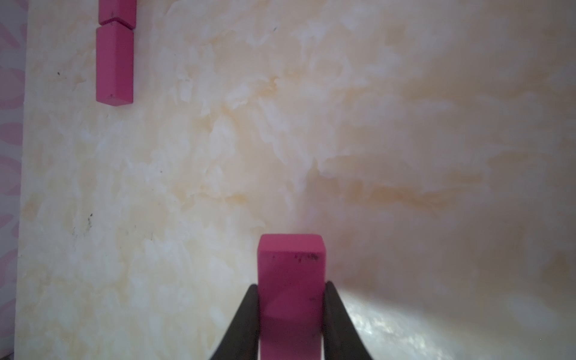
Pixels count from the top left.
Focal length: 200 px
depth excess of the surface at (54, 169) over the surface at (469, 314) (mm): 143
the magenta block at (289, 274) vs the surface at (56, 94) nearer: magenta block at (289, 274)
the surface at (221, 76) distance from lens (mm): 150
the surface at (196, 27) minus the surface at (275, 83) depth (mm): 24
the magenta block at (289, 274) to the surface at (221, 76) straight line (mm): 137
